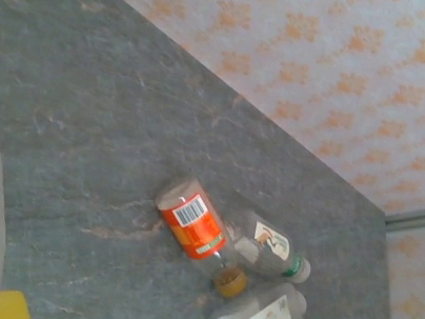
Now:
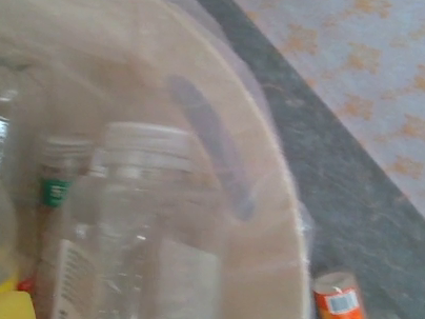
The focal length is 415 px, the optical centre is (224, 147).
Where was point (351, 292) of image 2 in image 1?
[197, 197]
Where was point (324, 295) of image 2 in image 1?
[171, 209]
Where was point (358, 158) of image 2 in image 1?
[183, 62]
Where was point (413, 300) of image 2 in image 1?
[270, 196]
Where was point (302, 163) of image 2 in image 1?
[117, 75]
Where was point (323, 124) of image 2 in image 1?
[134, 29]
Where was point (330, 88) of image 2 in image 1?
out of view
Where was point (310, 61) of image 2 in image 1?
out of view
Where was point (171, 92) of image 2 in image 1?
out of view
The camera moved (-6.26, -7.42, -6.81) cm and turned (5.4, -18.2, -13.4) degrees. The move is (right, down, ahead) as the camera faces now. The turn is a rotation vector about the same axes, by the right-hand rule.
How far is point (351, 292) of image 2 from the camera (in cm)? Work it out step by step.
Same point in image 1: (197, 197)
Lens distortion: small
Corrected for the turn = (197, 197) rotated by (-5.4, 18.2, 13.4) degrees = (314, 247)
Shift in y = 247 - 292 = -45 px
Pixels from centre = 247 - 147 = 100 px
Depth = (focal length * move down - pixels from centre * move ahead) / shift = (415 * (-7.42) - 100 * (-6.81)) / (-45) = (-3079.3 - (-681)) / (-45) = -2398.3 / (-45) = 53.3 cm
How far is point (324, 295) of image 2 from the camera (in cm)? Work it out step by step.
Same point in image 1: (171, 209)
Lens distortion: small
Corrected for the turn = (171, 209) rotated by (-5.4, 18.2, 13.4) degrees = (285, 251)
Shift in y = 251 - 295 = -44 px
Pixels from centre = 251 - 147 = 104 px
Depth = (focal length * move down - pixels from centre * move ahead) / shift = (415 * (-7.42) - 104 * (-6.81)) / (-44) = (-3079.3 - (-708.24)) / (-44) = -2371.06 / (-44) = 53.9 cm
